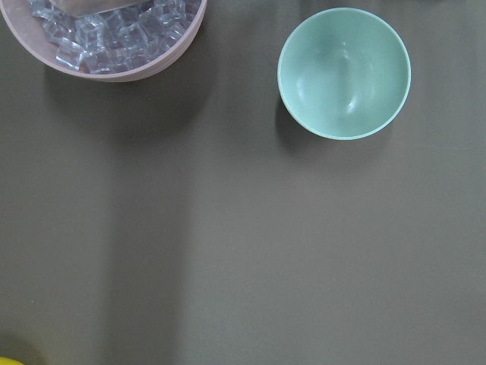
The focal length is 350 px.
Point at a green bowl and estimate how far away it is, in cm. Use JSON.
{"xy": [343, 72], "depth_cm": 40.7}
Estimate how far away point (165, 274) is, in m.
0.41
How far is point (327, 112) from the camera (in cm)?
40.8
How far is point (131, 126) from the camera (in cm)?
41.4
